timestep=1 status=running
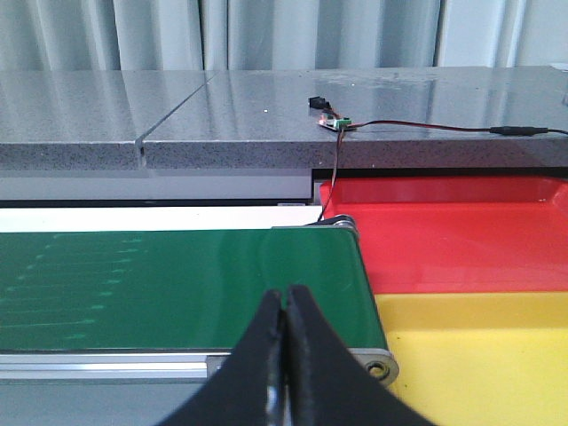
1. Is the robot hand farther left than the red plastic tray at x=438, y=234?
Yes
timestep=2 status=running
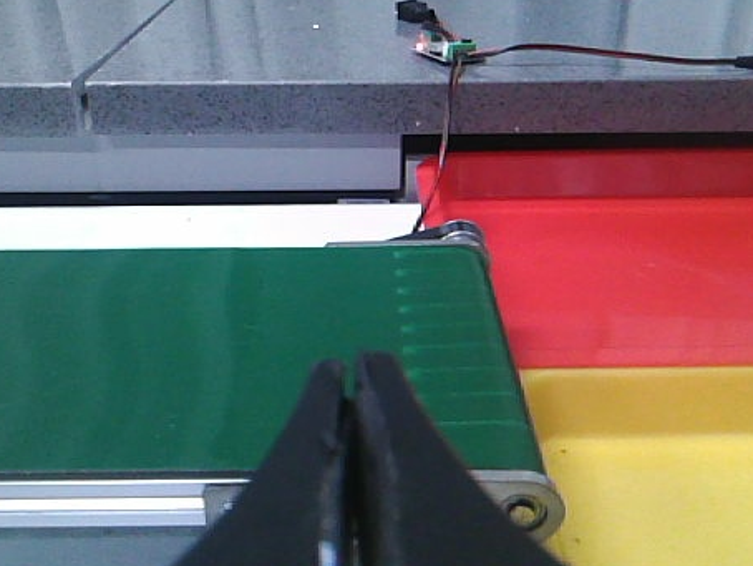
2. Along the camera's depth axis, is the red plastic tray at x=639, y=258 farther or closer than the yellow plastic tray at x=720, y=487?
Farther
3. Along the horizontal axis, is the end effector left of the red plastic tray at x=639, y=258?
Yes
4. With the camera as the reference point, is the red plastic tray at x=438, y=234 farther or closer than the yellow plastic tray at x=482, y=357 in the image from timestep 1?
Farther
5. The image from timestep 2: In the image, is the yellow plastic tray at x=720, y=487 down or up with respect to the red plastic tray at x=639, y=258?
Down
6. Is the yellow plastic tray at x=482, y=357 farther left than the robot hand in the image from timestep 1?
No
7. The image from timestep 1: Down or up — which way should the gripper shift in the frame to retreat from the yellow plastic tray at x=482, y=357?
Up
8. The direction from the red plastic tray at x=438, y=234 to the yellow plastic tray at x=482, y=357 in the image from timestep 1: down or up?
Down
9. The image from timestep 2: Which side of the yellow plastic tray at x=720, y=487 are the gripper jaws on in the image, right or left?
Left
